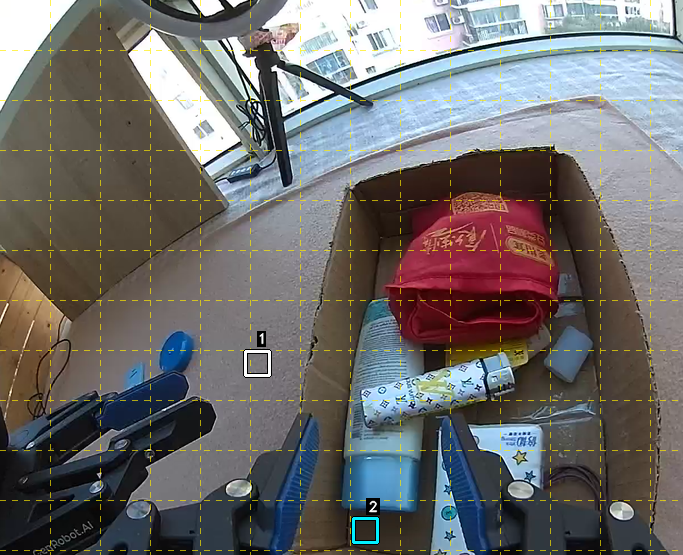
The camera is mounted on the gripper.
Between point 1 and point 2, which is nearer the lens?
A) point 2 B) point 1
A
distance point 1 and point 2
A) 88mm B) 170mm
B
